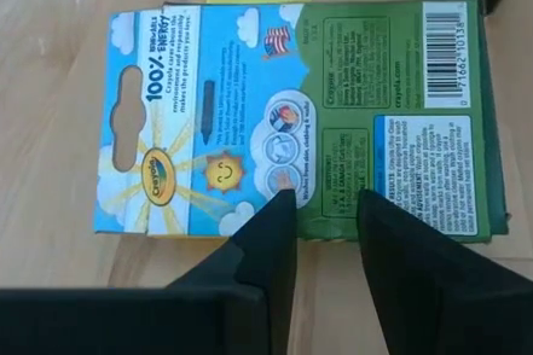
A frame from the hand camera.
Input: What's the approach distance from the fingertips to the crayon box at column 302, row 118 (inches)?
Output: 0.5 in from the fingertips.
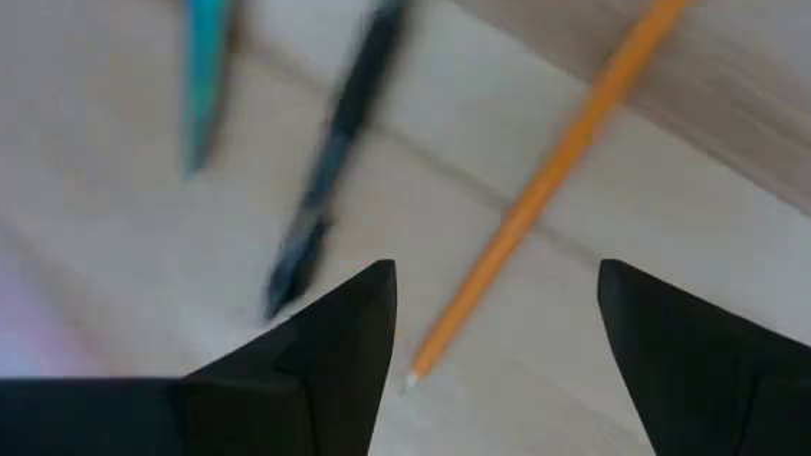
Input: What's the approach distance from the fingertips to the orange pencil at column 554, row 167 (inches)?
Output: 1.5 in from the fingertips.
